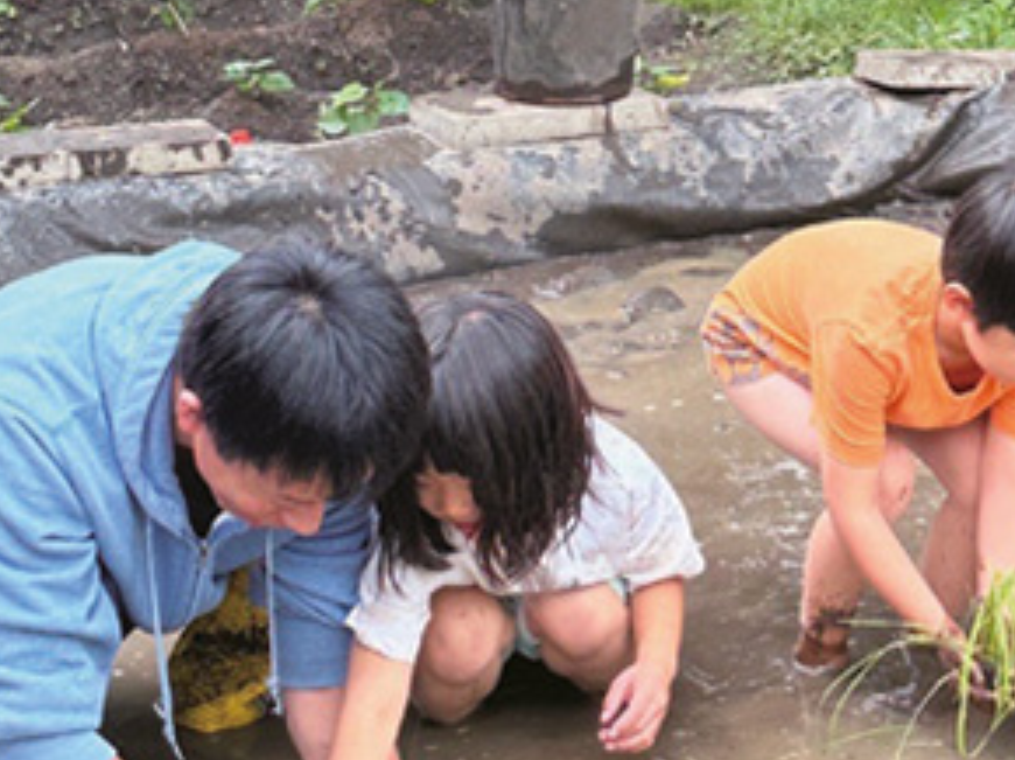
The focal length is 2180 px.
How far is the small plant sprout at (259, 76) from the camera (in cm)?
591.4
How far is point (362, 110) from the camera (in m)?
5.730
